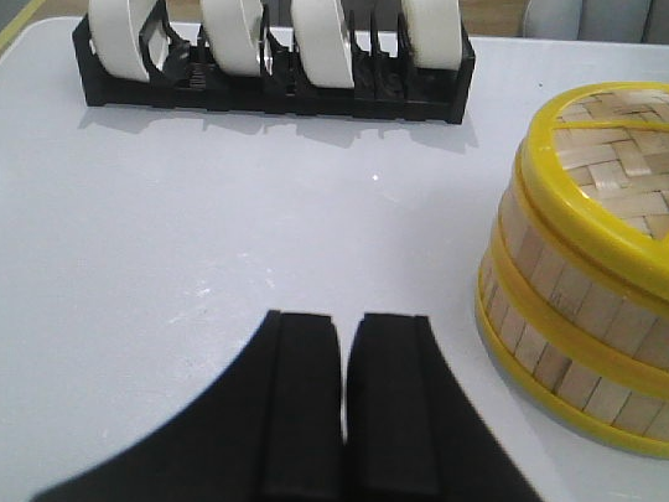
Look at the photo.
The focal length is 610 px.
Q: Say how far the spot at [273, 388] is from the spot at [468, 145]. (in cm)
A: They're about 57.4 cm apart.
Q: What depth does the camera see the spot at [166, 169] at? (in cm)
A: About 57.0 cm from the camera.
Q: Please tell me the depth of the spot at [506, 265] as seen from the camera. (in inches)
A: Close to 15.7 in.
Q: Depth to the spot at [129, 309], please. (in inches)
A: Maybe 17.5 in.
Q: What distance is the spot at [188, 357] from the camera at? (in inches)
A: Somewhere near 16.4 in.
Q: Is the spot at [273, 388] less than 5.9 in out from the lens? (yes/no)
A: yes
